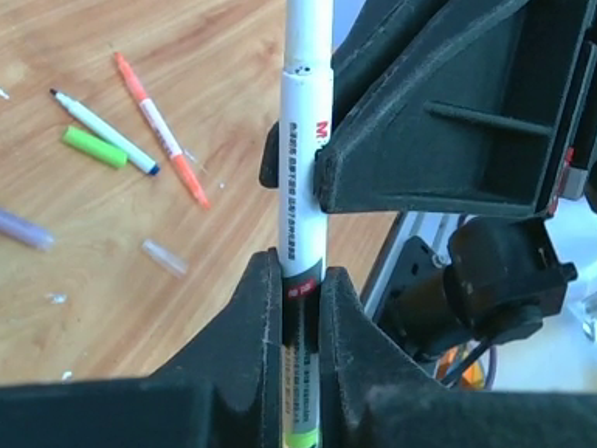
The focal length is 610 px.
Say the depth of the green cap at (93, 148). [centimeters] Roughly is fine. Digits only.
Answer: 39
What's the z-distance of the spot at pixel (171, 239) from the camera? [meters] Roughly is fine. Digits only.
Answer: 0.41
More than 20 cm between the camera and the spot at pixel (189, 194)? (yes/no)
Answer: Yes.
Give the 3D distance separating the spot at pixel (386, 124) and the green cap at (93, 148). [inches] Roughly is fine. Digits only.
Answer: 12
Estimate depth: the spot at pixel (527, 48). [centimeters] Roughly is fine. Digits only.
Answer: 16
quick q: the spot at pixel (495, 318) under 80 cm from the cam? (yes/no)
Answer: Yes.
